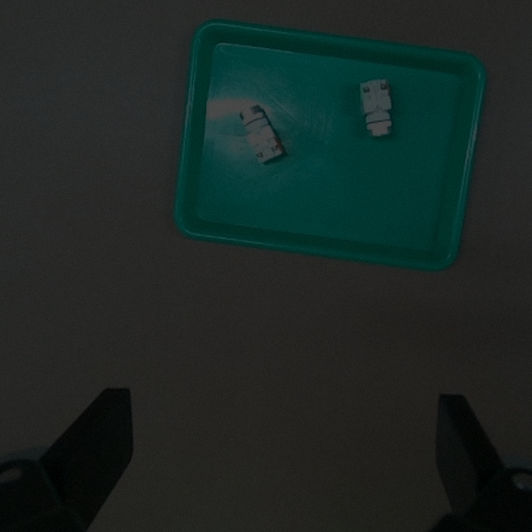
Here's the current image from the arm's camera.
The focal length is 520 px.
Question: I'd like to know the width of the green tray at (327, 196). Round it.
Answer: About 13 in.

